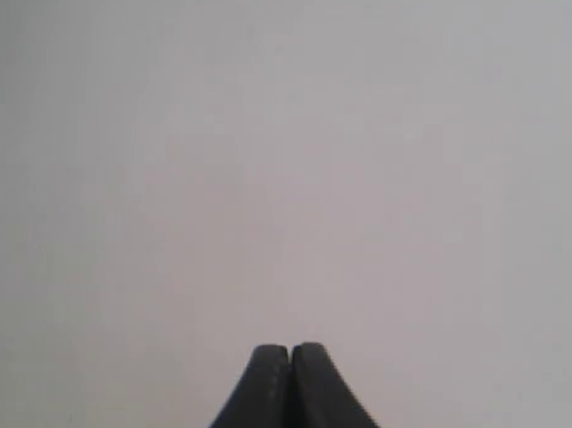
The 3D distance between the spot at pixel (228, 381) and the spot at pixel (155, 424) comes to 11.6cm.
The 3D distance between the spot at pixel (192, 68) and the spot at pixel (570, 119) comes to 38.0cm.
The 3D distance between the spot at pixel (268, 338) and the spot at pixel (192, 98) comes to 28.3cm.
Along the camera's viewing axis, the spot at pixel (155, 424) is 75.7cm out.
